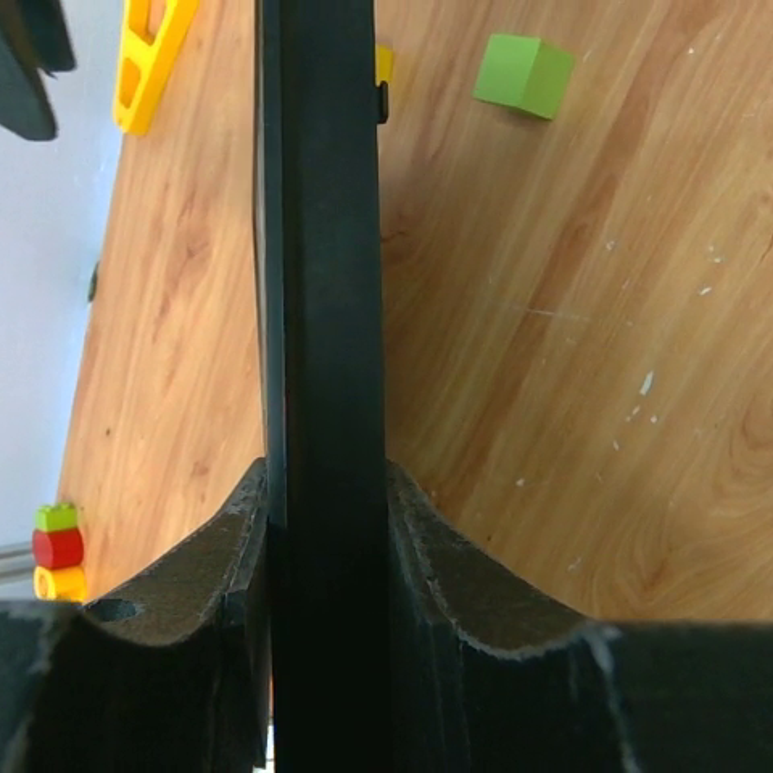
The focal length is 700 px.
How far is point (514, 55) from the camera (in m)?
0.27
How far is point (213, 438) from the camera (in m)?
0.50
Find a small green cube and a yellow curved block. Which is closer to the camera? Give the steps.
Small green cube: pixel (525, 68), depth ≈ 26.2 cm
Yellow curved block: pixel (55, 578), depth ≈ 69.0 cm
Comparison: 26.2 < 69.0
Closer to the camera: small green cube
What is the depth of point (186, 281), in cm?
51.5
